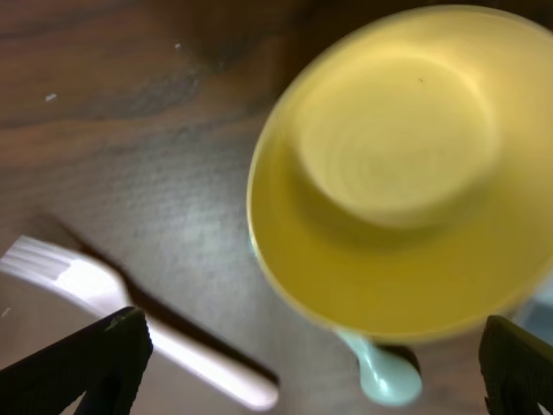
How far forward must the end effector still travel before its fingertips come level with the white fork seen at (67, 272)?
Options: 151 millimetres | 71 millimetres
71 millimetres
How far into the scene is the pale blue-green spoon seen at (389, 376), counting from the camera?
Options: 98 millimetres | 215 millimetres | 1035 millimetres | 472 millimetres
215 millimetres
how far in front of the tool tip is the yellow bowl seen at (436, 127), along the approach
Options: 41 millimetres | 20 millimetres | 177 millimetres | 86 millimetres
86 millimetres
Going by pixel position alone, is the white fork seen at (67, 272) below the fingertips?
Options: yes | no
no
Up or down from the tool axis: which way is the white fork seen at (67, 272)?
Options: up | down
down
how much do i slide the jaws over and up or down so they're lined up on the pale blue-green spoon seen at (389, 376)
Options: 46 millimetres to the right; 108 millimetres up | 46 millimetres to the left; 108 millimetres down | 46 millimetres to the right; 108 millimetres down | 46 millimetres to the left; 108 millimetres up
46 millimetres to the right; 108 millimetres down
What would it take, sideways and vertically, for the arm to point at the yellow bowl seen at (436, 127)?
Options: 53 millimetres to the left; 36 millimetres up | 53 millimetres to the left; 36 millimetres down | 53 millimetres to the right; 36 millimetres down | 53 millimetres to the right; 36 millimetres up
53 millimetres to the right; 36 millimetres up
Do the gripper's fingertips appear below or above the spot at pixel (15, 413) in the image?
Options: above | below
above
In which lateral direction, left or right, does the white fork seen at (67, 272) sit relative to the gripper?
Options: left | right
left
